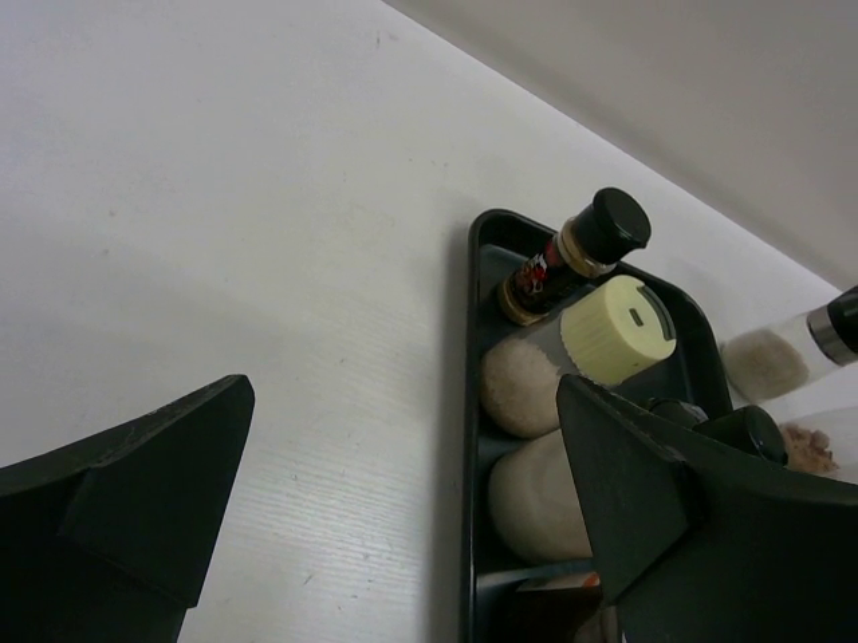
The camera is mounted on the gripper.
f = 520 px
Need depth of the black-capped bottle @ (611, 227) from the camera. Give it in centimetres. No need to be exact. 29 centimetres
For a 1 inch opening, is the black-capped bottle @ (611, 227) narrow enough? nope
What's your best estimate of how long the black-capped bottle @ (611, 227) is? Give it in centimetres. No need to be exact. 11 centimetres
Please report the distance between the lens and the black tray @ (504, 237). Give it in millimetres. 388 millimetres
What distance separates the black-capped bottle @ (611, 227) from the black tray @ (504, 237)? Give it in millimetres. 111 millimetres
